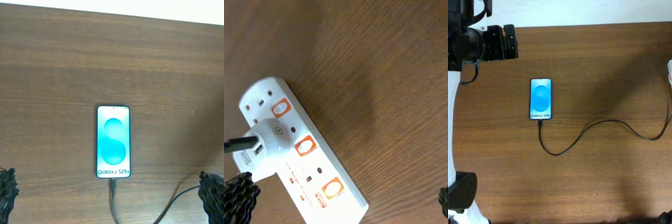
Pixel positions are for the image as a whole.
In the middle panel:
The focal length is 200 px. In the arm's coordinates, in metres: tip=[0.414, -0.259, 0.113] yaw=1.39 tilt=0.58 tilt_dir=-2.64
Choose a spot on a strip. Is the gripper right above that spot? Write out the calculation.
Strip: at (310, 162)
Where the gripper would land: (397, 146)
Gap right in the picture ≈ -0.090 m
Gap up in the picture ≈ -0.019 m
Picture right, in the arm's axes = (cos(yaw), sin(yaw)) = (cos(1.39), sin(1.39)) = (0.180, 0.984)
Picture up, in the arm's axes = (-sin(yaw), cos(yaw)) = (-0.984, 0.180)
Move = gap right * picture right + gap up * picture up = -0.090 * (0.180, 0.984) + (-0.019) * (-0.984, 0.180) = (0.002, -0.092) m
Goal = tip + move = (0.414, -0.259) + (0.002, -0.092) = (0.416, -0.351) m
Length of the move = sqrt(0.002^2 + (-0.092)^2) = 0.092 m
Lined up (within 0.02 m)? 0.092 >= 0.02, so no
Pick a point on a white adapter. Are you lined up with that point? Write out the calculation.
White adapter: at (272, 140)
Where the gripper would land: (397, 146)
Gap right in the picture ≈ -0.113 m
Gap up in the picture ≈ 0.007 m
Picture right, in the arm's axes = (cos(yaw), sin(yaw)) = (cos(1.39), sin(1.39)) = (0.180, 0.984)
Picture up, in the arm's axes = (-sin(yaw), cos(yaw)) = (-0.984, 0.180)
Move = gap right * picture right + gap up * picture up = -0.113 * (0.180, 0.984) + 0.007 * (-0.984, 0.180) = (-0.027, -0.110) m
Goal = tip + move = (0.414, -0.259) + (-0.027, -0.110) = (0.387, -0.369) m
Length of the move = sqrt((-0.027)^2 + (-0.110)^2) = 0.113 m
Lined up (within 0.02 m)? 0.113 >= 0.02, so no
